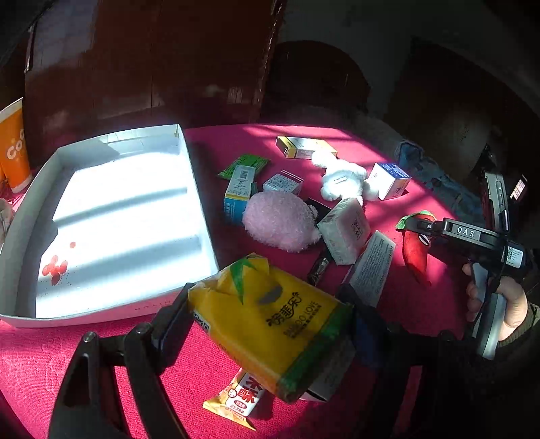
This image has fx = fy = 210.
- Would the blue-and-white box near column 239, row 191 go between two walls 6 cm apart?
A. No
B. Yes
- B
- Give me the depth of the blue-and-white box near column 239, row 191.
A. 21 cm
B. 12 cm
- A
